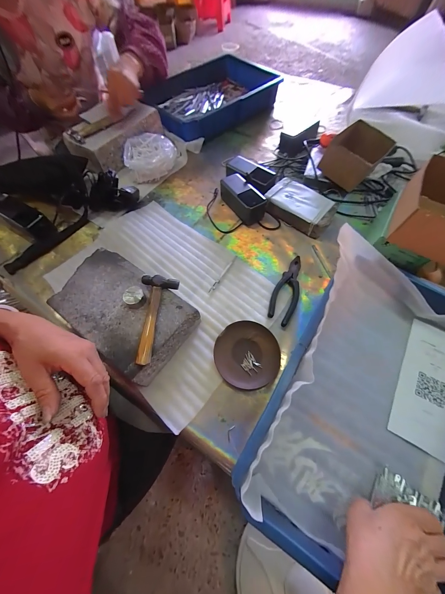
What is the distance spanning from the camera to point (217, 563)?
68.4 cm

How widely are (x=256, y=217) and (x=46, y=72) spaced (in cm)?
82.1

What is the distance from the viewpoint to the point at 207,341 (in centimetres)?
41.4

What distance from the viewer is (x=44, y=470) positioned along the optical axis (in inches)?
8.26

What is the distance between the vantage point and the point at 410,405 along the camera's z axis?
36.0cm

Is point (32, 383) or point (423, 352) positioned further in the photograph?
point (423, 352)

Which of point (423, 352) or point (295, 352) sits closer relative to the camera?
point (295, 352)

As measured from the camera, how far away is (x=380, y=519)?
0.253 meters

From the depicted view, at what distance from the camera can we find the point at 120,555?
2.323ft

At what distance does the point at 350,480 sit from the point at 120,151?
0.912 meters

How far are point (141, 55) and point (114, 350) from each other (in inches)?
32.34

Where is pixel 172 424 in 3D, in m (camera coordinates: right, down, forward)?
(-0.079, 0.203, 0.354)

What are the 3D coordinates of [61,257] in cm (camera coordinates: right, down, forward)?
(-37.8, -9.3, 52.3)

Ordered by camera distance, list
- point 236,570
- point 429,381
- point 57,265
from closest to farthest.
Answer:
point 429,381 < point 57,265 < point 236,570

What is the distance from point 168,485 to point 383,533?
746 mm

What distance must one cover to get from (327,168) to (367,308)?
38.3 cm

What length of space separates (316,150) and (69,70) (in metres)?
0.811

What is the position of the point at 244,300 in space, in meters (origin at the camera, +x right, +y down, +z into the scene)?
(0.045, 0.008, 0.455)

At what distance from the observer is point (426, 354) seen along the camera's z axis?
392mm

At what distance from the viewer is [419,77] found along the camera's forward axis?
2.053ft

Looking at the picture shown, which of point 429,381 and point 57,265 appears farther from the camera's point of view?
point 57,265

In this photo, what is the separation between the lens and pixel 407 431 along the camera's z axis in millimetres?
344

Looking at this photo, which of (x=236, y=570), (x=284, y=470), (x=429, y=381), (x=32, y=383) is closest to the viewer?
(x=32, y=383)
